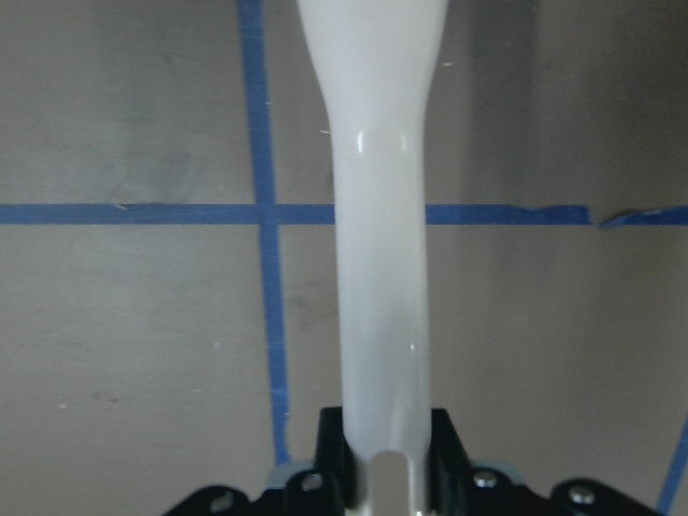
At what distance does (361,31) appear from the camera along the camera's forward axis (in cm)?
10.8

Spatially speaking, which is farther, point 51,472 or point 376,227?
point 51,472

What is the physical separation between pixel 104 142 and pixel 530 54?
18.7 cm

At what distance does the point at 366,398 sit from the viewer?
12.1cm

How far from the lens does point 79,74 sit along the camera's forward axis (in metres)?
0.210

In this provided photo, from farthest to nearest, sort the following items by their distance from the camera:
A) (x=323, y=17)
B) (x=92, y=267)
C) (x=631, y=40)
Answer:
(x=92, y=267), (x=631, y=40), (x=323, y=17)

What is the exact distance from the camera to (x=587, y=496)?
0.102 metres

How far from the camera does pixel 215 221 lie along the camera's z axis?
23.7 centimetres

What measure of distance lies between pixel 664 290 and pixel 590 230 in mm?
55

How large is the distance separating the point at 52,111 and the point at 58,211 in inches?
1.82

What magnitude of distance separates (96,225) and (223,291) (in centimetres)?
6.7

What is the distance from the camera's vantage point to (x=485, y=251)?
0.796 ft

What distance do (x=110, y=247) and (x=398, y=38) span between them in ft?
0.618

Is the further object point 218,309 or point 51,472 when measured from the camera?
point 51,472

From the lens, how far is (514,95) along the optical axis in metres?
0.213

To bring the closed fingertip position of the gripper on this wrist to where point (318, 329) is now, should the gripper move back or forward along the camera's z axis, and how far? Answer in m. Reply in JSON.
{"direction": "forward", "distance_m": 0.100}

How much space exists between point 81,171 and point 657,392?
32.0 centimetres

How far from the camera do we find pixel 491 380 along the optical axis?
273mm

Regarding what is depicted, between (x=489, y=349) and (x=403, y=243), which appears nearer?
(x=403, y=243)

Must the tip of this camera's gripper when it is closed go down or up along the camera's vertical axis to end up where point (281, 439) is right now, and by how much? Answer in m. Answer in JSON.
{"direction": "down", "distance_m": 0.047}

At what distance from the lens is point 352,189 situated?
0.382 ft

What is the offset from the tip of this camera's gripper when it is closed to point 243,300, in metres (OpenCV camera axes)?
(-0.064, -0.037, 0.093)

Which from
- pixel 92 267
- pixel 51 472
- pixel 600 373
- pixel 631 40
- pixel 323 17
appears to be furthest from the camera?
pixel 51 472

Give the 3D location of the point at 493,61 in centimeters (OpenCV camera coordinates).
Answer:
(6.2, -8.3, 20.8)

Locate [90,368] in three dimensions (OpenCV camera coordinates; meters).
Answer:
(-0.138, 0.059, 0.270)

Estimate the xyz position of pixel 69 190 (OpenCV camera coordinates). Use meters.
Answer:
(-0.128, -0.032, 0.231)

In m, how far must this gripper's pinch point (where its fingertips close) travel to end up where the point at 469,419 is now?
0.141
